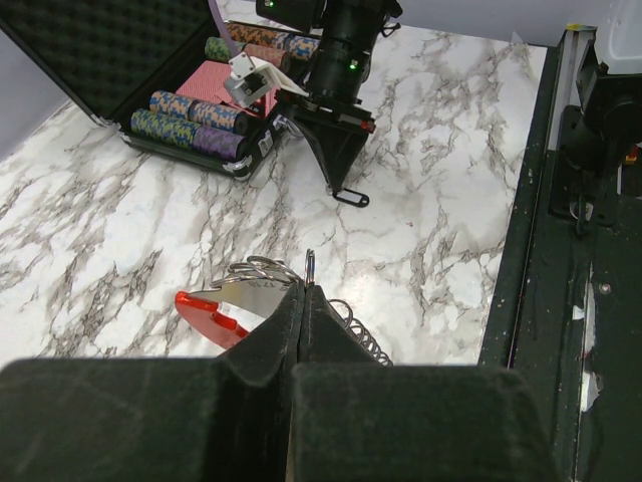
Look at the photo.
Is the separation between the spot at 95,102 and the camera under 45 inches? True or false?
True.
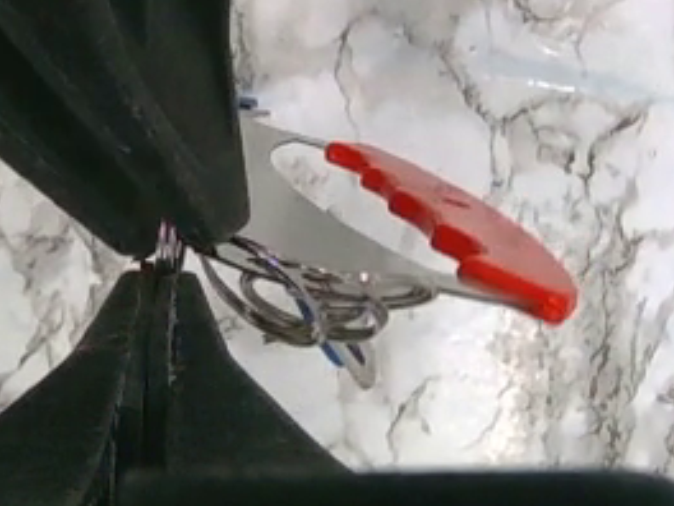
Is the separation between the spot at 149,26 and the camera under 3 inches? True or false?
False.
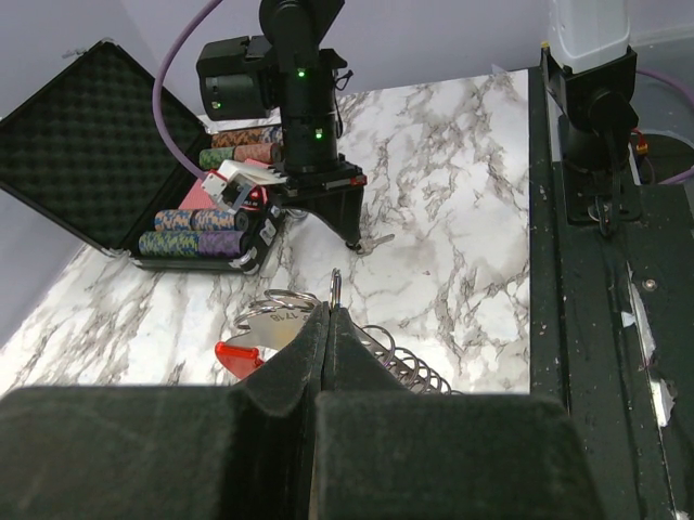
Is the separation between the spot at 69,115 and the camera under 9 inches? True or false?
False.
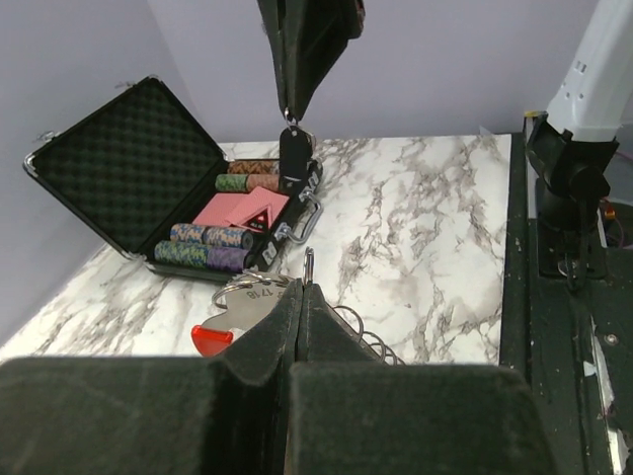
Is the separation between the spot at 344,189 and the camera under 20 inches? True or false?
False.
